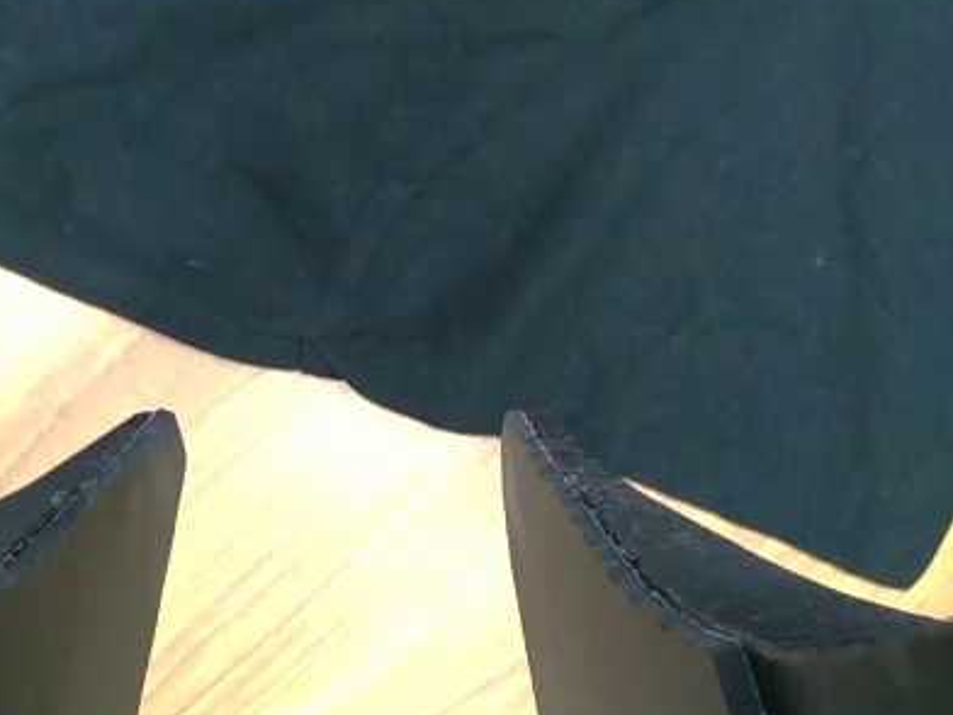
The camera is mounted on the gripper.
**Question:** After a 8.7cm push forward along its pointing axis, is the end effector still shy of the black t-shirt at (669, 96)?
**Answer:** yes

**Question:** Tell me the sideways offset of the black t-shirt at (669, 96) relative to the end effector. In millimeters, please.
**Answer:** 86mm right

